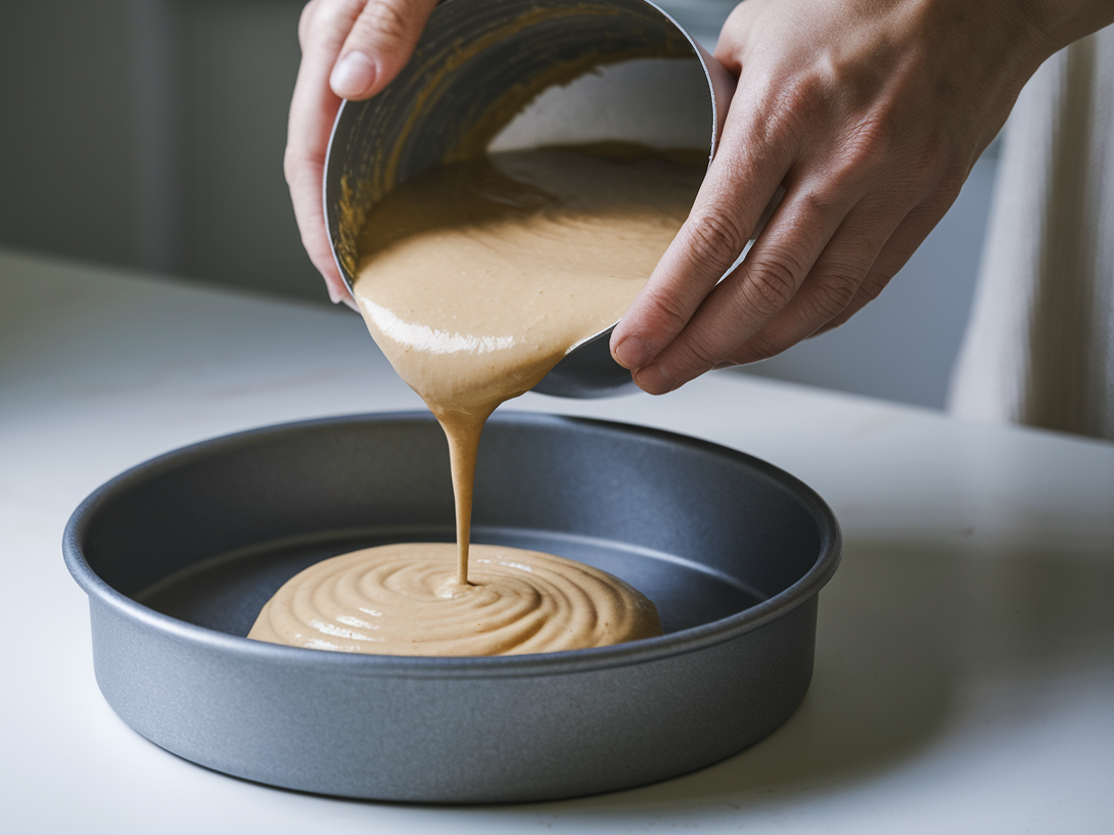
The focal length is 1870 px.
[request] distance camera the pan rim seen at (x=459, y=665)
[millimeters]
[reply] The camera is 500 millimeters from the pan rim seen at (x=459, y=665).
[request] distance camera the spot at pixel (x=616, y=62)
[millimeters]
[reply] The camera is 712 millimeters from the spot at pixel (x=616, y=62).
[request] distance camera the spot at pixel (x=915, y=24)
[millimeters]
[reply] The camera is 577 millimeters from the spot at pixel (x=915, y=24).
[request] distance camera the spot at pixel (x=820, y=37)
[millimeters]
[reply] The camera is 570 millimeters from the spot at pixel (x=820, y=37).
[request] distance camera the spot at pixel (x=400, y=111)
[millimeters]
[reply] The camera is 686 millimeters from the spot at pixel (x=400, y=111).
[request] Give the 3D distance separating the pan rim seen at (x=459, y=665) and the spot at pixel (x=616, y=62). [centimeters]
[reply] It comes to 29.7 centimeters.
